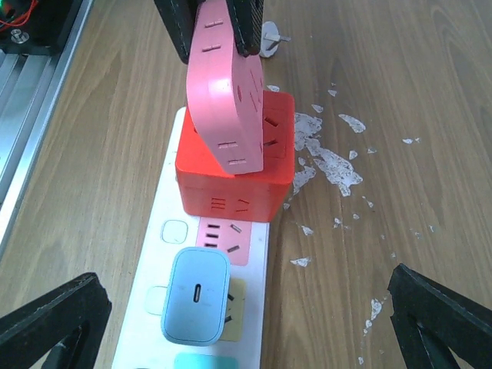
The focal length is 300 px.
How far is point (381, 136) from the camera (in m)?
0.276
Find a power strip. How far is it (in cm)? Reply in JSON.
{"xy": [144, 347], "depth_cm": 16.1}
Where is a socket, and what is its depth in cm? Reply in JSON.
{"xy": [227, 236], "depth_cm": 19.0}
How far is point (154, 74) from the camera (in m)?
0.289
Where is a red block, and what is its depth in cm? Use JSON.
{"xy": [212, 194], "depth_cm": 16.0}
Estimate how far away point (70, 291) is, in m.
0.075
